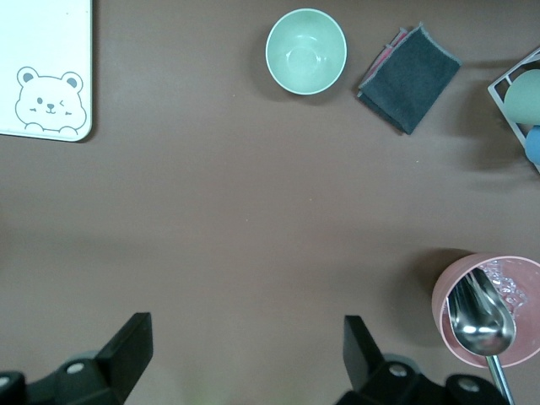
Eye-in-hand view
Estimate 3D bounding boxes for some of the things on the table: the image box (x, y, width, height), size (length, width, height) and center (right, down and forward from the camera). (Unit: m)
1. mint green bowl: [266, 8, 81, 87], [0.117, 0.113, 0.049], [0.055, -0.227, 0.502] m
2. dark green cloth: [358, 25, 104, 109], [0.143, 0.110, 0.022], [0.222, -0.195, 0.521] m

